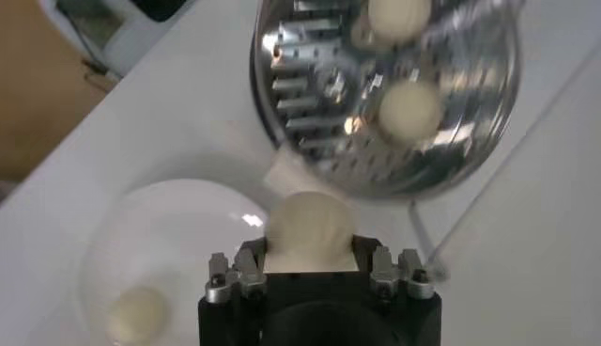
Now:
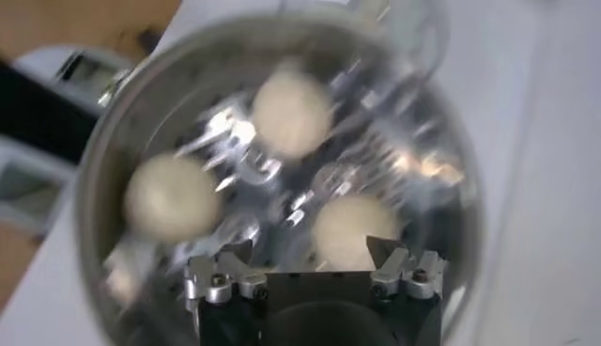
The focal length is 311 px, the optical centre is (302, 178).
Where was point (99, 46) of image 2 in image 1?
out of view
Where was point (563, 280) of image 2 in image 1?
[521, 227]
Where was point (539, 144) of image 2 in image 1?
[554, 123]
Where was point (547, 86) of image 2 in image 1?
[586, 79]
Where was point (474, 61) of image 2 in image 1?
[538, 34]
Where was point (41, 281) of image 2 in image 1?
[148, 75]
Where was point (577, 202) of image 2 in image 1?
[559, 177]
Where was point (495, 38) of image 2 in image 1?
[565, 20]
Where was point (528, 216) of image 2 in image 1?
[518, 173]
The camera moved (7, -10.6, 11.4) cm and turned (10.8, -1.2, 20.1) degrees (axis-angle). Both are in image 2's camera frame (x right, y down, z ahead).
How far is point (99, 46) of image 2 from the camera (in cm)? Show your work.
Match in image 1: out of view, so can't triangulate
Estimated depth ~ 119.9 cm
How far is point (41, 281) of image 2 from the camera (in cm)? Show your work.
Match in image 1: (148, 75)
Lens distortion: small
Without the rotation = (148, 75) rotated by (-10.8, 1.2, -20.1) degrees = (145, 191)
Shift in x = 145 - 41 = 104 px
Pixels from centre = 145 - 302 = -157 px
Depth = (focal length * move right - pixels from centre * move ahead) / shift = (311 * 7 - (-157) * 11.4) / 104 = (2177 - (-1789.8)) / 104 = 3966.8 / 104 = 38.1 cm
